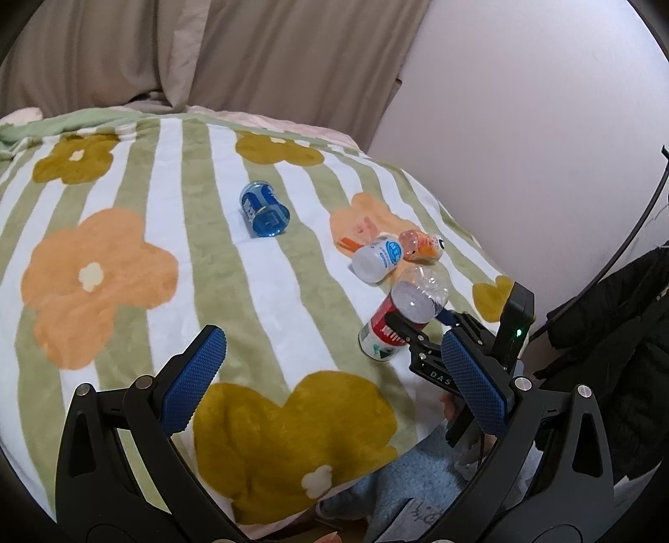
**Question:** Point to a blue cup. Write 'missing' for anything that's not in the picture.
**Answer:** (264, 215)

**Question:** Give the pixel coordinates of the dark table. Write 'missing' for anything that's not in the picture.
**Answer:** missing

